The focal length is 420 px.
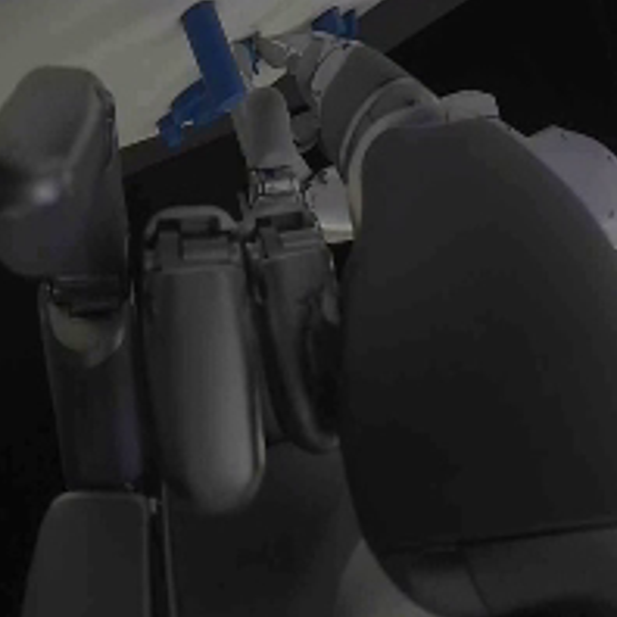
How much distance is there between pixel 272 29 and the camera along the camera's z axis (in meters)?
0.268

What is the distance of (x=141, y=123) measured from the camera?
297 millimetres

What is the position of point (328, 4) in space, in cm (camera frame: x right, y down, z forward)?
(1.1, -17.8, 27.4)

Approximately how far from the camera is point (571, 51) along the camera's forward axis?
0.967m

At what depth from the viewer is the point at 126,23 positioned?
0.511 ft

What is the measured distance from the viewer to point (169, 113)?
31.6cm

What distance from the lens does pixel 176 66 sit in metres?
0.230

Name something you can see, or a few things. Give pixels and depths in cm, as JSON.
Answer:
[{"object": "small blue peg", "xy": [204, 48], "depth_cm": 16.3}]

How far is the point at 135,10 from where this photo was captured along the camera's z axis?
15.1cm

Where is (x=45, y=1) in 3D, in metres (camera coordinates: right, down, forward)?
(-0.094, -0.076, 0.112)

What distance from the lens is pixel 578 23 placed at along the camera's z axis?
93.6 cm
